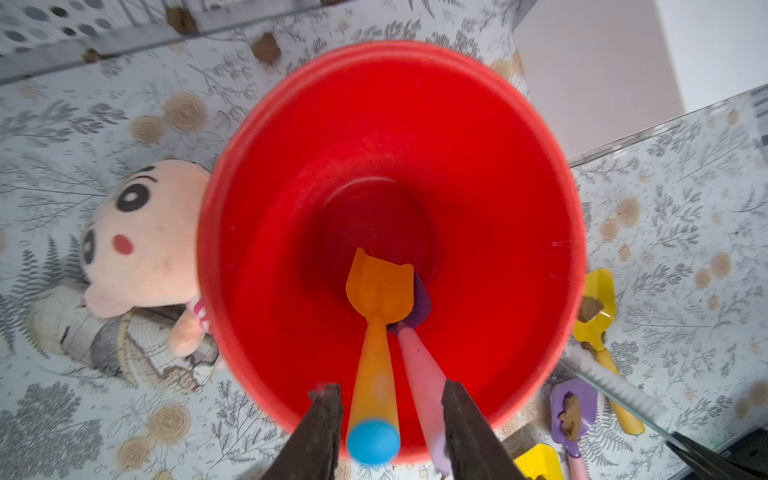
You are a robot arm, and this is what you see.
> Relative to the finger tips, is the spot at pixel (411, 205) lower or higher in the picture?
higher
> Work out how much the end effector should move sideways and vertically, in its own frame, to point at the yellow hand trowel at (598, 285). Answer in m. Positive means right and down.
0.280, 0.124
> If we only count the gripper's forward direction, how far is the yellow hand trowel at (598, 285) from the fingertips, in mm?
234
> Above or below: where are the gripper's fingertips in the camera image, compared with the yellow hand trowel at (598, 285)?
below
